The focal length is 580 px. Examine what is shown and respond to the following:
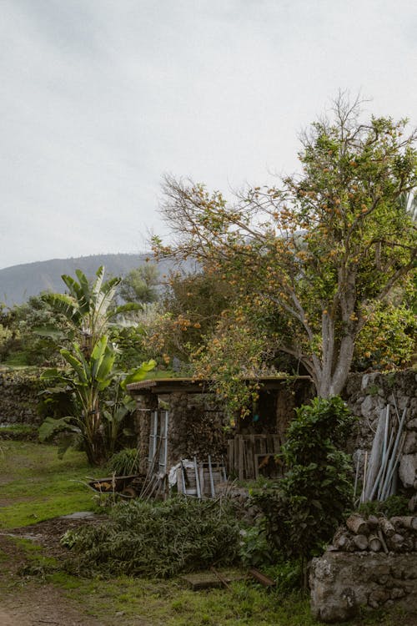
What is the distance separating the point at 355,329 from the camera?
10.7 metres

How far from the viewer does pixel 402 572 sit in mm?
6266

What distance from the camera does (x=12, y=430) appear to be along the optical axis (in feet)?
76.2

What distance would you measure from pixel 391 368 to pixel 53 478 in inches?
415

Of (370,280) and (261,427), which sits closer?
(370,280)

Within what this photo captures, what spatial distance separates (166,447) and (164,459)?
37 cm

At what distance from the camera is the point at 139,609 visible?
6953 millimetres

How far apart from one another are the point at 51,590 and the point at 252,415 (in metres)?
7.14

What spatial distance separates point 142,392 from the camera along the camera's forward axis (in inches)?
615

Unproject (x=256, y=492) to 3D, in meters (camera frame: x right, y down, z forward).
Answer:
(0.62, 2.31, 7.46)

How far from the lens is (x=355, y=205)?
34.1 ft

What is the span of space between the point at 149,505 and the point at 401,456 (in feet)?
15.6

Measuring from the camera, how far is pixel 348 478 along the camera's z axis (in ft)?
28.4

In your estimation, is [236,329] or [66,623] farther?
[236,329]

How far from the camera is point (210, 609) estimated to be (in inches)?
269

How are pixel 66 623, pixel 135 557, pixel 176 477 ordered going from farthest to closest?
pixel 176 477
pixel 135 557
pixel 66 623

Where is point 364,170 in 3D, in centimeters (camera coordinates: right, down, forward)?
(269, -246, 1004)

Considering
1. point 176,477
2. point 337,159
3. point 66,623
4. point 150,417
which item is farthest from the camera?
point 150,417

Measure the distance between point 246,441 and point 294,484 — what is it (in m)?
5.32

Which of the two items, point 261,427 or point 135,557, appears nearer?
point 135,557

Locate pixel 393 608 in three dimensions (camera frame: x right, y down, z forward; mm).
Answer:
(1955, 3129, 6133)

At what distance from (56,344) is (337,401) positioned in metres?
13.4

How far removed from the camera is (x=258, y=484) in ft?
35.2
